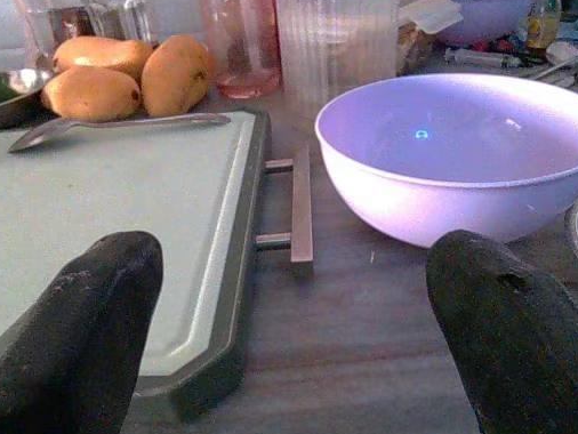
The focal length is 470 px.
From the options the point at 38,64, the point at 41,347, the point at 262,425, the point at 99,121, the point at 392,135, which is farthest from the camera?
the point at 38,64

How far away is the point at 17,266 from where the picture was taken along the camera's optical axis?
0.234 m

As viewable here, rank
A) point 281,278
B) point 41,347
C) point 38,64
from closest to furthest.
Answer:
point 41,347, point 281,278, point 38,64

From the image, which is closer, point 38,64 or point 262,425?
point 262,425

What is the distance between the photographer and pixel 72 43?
494 millimetres

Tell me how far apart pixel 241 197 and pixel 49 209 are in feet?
0.399

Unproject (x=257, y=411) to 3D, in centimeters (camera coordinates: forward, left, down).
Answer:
(17.3, 1.2, 7.4)

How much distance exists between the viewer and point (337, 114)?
0.272m

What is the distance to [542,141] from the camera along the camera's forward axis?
0.841 feet

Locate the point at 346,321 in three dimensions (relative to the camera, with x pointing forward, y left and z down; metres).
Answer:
(0.207, -0.025, 0.047)

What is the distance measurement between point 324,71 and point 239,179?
0.114m

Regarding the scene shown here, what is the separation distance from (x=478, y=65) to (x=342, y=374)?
41.4 centimetres

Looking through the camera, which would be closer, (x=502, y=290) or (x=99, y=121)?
(x=502, y=290)

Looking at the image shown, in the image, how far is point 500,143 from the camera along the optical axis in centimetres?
27.4

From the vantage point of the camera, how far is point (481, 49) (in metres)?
0.509

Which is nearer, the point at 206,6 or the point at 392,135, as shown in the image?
the point at 392,135

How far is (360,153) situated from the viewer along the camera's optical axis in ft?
0.899

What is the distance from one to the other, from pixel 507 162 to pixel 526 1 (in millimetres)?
324

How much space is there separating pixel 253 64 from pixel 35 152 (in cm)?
21.9

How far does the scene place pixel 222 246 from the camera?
23.4 centimetres

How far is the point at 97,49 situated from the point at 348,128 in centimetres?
33.4

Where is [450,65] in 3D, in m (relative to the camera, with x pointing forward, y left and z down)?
(0.496, -0.168, -0.157)

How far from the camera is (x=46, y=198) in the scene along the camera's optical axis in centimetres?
29.6
